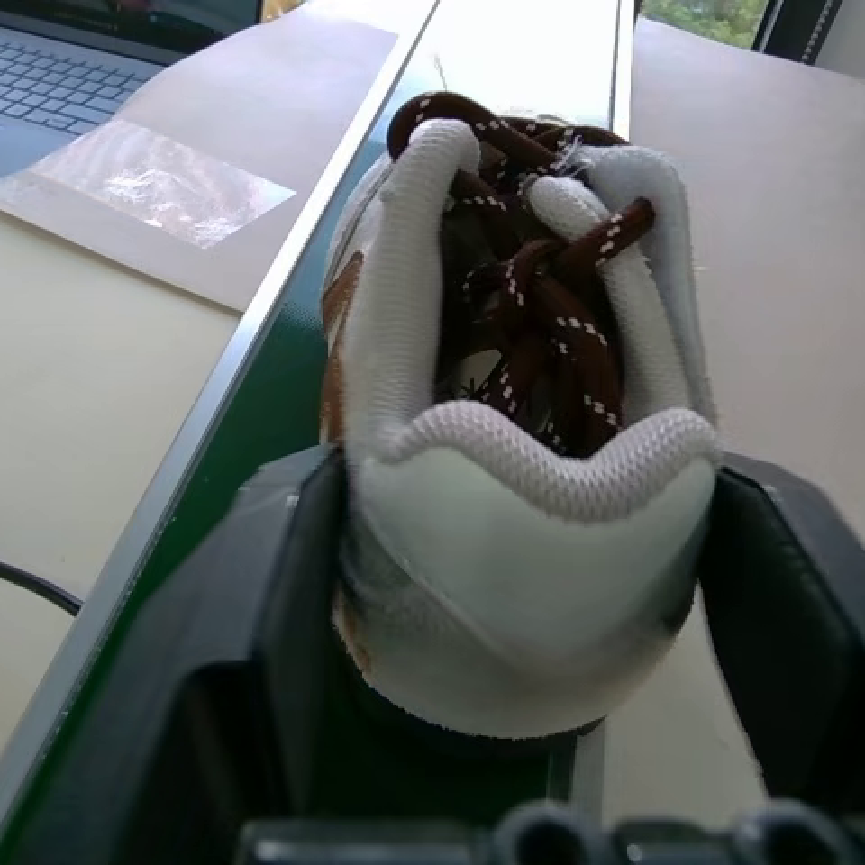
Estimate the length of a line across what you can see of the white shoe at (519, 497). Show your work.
Physical size ≈ 9.5 cm
Endpoints: (519, 123), (519, 737)
Size in pixels = 737 - 123 = 614 px
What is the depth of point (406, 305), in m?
0.092
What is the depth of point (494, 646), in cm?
8.2
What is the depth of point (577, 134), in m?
0.117
